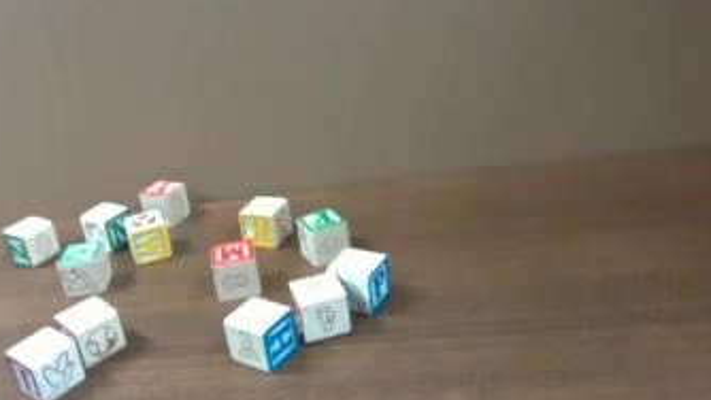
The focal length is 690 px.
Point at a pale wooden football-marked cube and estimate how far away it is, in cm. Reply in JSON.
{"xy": [43, 356], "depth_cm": 40.6}
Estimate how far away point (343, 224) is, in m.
0.508
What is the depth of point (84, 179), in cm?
64.4
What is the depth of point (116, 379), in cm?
42.2
